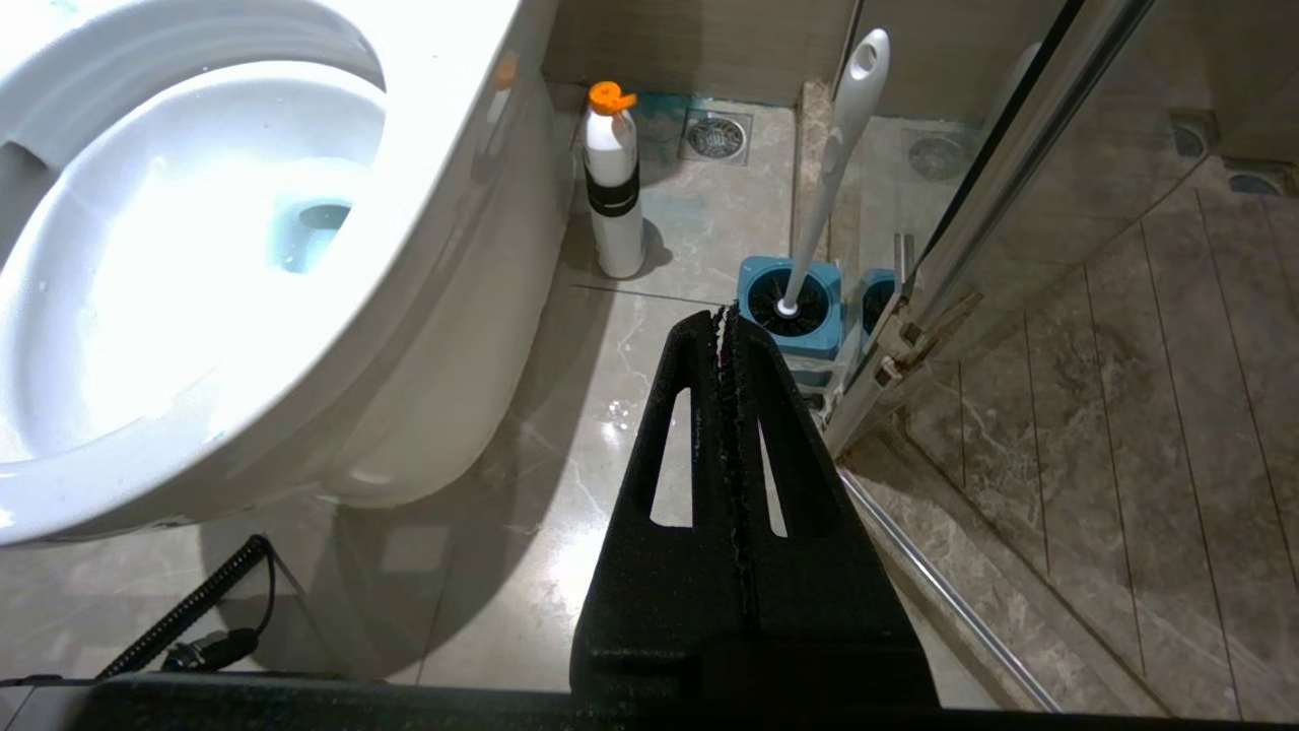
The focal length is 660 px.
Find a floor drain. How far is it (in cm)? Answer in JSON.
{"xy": [714, 138], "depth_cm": 96.7}
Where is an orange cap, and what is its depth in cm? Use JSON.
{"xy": [606, 94], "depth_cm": 63.3}
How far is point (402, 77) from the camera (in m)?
0.449
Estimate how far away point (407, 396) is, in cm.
55.4
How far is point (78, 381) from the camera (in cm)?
46.4
